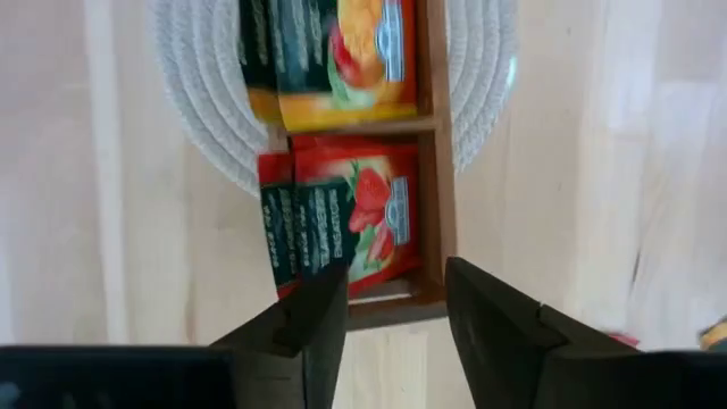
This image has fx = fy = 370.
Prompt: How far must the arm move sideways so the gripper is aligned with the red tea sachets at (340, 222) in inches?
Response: Left: 0.9 inches

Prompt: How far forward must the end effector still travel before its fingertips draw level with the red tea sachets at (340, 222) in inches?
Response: 2.0 inches

